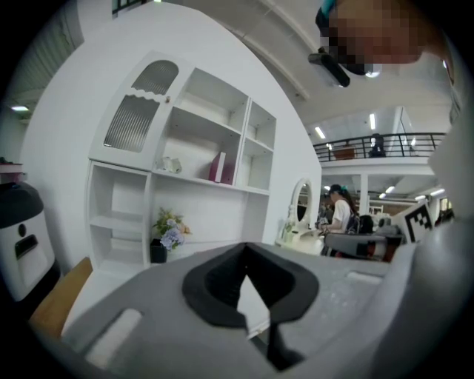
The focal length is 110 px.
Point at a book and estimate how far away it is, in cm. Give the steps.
Pixel: (218, 163)
Endpoints: (214, 182), (219, 152)
Size in pixels = sqrt((219 - 214)^2 + (182 - 152)^2) = 30 px
True size ≈ 15.9 cm
Distance = focal length * true size / size in pixels = 110 * 15.9 / 30 = 58.3 cm
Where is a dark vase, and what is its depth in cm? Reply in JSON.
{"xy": [158, 253], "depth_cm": 50.1}
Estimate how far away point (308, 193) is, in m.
1.601
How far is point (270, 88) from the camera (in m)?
1.096
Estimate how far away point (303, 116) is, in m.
3.476
